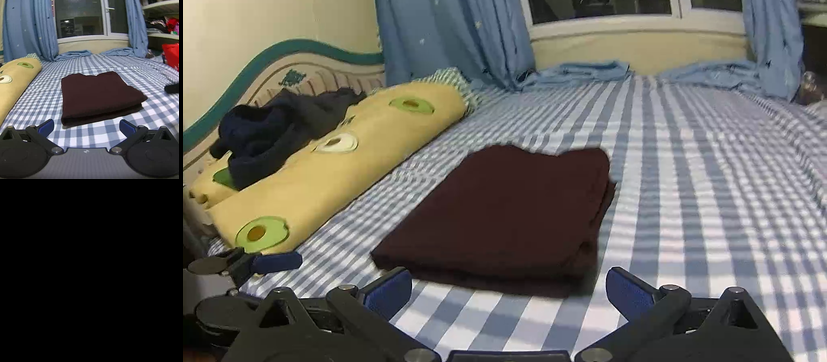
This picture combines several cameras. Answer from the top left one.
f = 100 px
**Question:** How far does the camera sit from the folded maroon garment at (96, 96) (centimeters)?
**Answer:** 37.4

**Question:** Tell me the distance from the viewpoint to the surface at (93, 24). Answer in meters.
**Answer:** 1.455

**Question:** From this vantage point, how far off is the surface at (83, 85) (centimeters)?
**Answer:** 46.4

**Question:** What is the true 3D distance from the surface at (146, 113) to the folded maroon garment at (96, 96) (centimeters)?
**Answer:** 19.3

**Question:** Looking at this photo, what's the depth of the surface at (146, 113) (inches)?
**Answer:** 12.4

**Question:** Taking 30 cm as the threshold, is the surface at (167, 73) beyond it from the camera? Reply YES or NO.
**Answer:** YES

